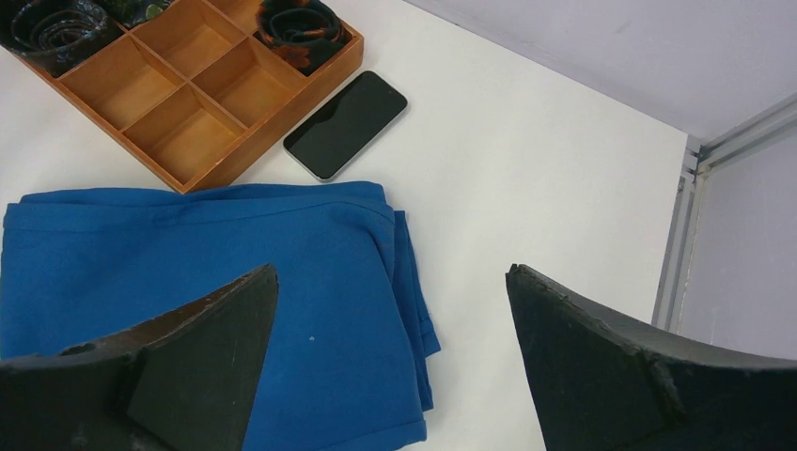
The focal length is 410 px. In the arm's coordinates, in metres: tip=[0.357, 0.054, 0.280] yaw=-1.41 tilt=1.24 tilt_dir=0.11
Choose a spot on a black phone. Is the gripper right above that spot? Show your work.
Black phone: at (333, 135)
Where the gripper would land: (357, 331)
Offset right in the picture ≈ -0.032 m
Offset up in the picture ≈ 0.217 m
Picture right, in the arm's axes = (cos(yaw), sin(yaw)) = (cos(-1.41), sin(-1.41)) = (0.160, -0.987)
Picture up, in the arm's axes = (-sin(yaw), cos(yaw)) = (0.987, 0.160)
Move = offset right × picture right + offset up × picture up = -0.032 × (0.160, -0.987) + 0.217 × (0.987, 0.160) = (0.209, 0.066) m
Target = tip + move = (0.357, 0.054) + (0.209, 0.066) = (0.566, 0.120) m
Distance to move = √(0.209² + 0.066²) = 0.219 m
Lined up (within 0.02 m)? 0.219 ≥ 0.02, so no
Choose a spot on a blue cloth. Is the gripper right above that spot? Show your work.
Blue cloth: at (117, 253)
Where the gripper would land: (357, 331)
Offset right in the picture ≈ -0.212 m
Offset up in the picture ≈ 0.064 m
Picture right, in the arm's axes = (cos(yaw), sin(yaw)) = (cos(-1.41), sin(-1.41)) = (0.160, -0.987)
Picture up, in the arm's axes = (-sin(yaw), cos(yaw)) = (0.987, 0.160)
Move = offset right × picture right + offset up × picture up = -0.212 × (0.160, -0.987) + 0.064 × (0.987, 0.160) = (0.029, 0.219) m
Target = tip + move = (0.357, 0.054) + (0.029, 0.219) = (0.386, 0.273) m
Distance to move = √(0.029² + 0.219²) = 0.221 m
Lined up (within 0.02 m)? 0.221 ≥ 0.02, so no
